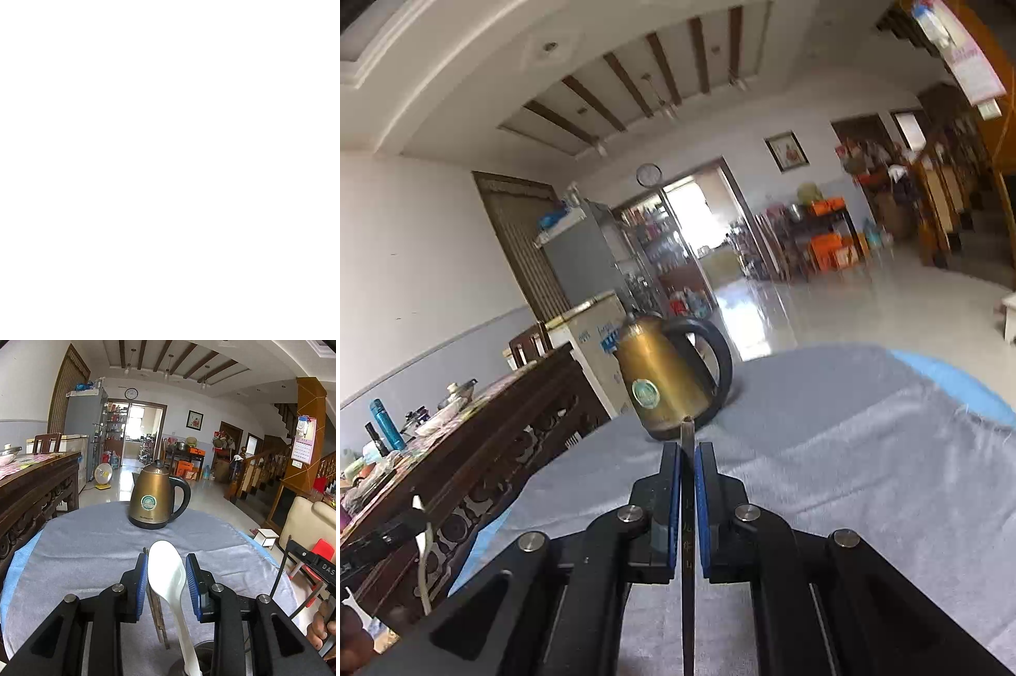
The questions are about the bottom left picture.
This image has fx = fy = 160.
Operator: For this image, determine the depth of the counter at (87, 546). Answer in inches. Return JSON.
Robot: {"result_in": 16.0}
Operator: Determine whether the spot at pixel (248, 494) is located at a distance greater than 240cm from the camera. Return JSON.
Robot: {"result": true}
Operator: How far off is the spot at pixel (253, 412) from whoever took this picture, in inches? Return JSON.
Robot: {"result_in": 169.7}
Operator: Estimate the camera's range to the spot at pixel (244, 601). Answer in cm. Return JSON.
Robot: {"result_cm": 6.3}
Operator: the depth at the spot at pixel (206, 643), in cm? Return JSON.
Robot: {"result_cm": 14.7}
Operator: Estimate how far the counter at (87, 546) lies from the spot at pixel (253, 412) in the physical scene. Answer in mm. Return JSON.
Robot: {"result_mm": 6213}
